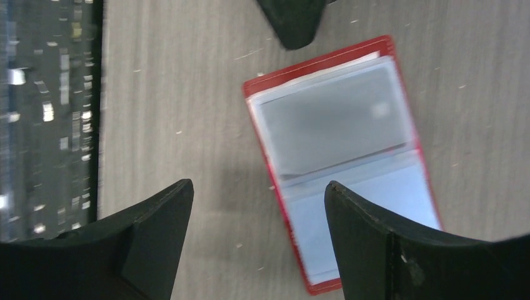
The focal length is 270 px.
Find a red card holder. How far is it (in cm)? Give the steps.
Pixel: (293, 90)
Endpoints: (274, 189), (419, 143)
Size in the image = √((419 − 274)² + (189 − 143)²) = 152 px
Actual size ≈ 10.5 cm
Distance from the camera = focal length × actual size / size in the image = 270 × 10.5 / 152 = 18.7 cm
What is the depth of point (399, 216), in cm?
9.4
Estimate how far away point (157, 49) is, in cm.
19.0
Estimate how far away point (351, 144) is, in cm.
18.7
